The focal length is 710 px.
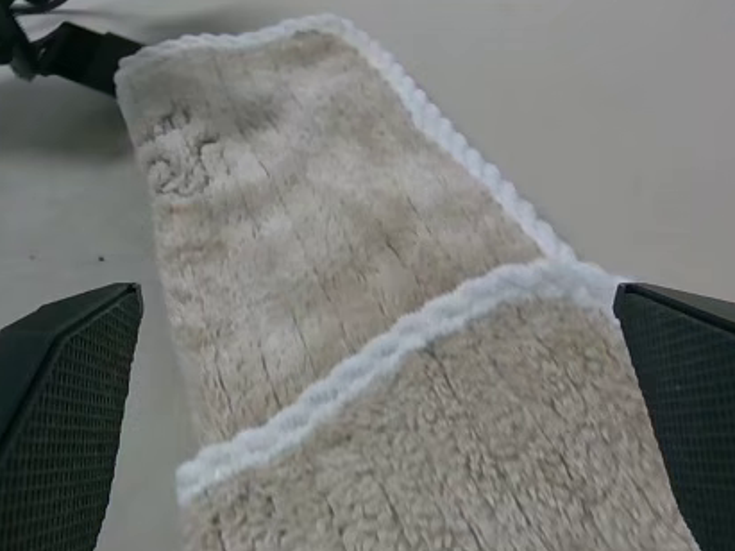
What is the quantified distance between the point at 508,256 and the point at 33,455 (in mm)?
157

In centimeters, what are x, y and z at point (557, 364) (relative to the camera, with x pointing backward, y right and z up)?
(-17.6, 4.5, -2.1)

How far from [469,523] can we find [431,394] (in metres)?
0.03

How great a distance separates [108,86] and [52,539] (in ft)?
0.88

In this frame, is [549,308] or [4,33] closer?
[549,308]

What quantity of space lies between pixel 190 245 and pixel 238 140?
0.05m

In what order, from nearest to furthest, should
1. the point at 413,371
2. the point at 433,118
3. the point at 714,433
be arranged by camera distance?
the point at 714,433 < the point at 413,371 < the point at 433,118

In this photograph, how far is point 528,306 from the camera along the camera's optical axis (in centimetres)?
18.9

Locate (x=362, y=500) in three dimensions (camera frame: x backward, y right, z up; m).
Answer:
(-0.160, -0.001, -0.050)

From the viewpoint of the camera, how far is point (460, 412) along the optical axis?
17.0cm

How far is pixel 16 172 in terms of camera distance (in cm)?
29.0

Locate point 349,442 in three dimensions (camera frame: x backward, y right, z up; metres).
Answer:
(-0.170, -0.005, -0.040)

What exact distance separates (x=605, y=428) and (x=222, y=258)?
123 millimetres

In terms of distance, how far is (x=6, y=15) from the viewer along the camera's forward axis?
0.864 ft

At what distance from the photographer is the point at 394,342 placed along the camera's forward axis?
188 millimetres

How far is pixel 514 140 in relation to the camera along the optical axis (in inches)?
9.67

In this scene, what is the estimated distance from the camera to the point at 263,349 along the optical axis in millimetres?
197

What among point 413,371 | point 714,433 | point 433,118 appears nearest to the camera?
point 714,433

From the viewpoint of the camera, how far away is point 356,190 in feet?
0.75

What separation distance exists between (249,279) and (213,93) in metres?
0.10

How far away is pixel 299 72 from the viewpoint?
11.22 inches

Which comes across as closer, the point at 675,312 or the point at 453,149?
the point at 675,312
